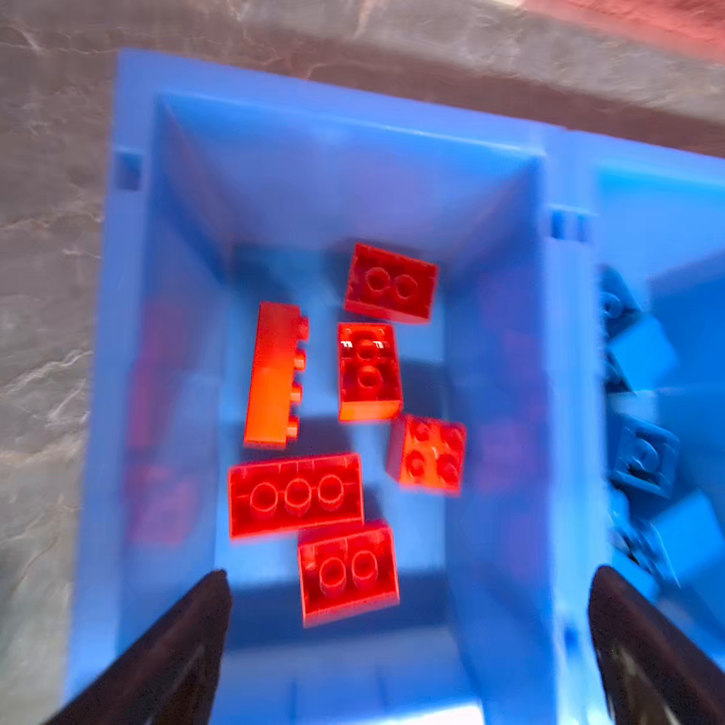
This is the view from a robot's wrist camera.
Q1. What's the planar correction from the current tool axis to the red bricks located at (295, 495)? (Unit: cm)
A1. Left 5.7 centimetres and down 6.3 centimetres

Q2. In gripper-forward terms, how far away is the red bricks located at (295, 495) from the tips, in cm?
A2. Roughly 9.2 centimetres

